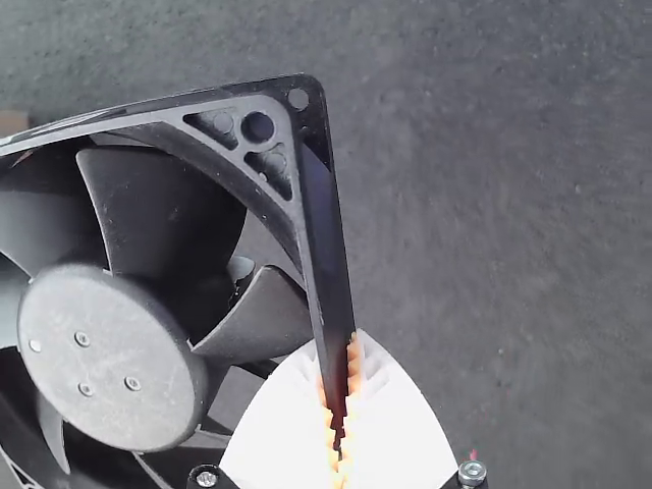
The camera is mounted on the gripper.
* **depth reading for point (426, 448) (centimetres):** 11
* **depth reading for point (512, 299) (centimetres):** 23
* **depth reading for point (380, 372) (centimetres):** 13
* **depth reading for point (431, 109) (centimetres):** 22
